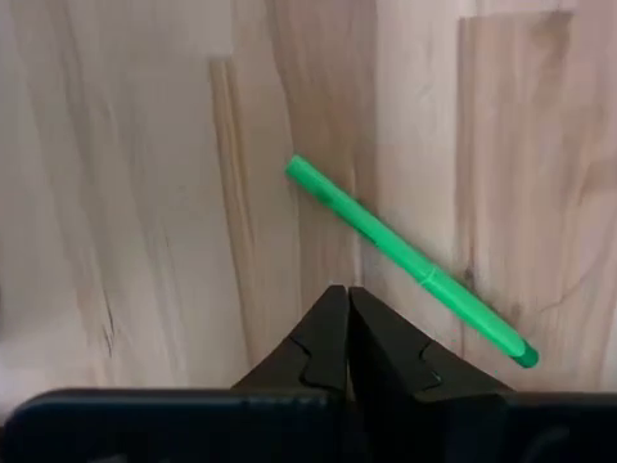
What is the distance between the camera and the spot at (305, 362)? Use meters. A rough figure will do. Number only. 0.07
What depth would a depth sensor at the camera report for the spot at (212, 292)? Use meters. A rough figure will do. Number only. 0.20
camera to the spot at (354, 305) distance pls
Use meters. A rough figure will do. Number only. 0.09
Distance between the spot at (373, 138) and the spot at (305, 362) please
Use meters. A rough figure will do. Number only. 0.13
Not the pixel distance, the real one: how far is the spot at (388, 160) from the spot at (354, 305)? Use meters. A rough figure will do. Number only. 0.10
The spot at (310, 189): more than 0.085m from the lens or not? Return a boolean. true
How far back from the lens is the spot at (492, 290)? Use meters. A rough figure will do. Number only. 0.19
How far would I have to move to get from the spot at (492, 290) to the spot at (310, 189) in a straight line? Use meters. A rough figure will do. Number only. 0.10
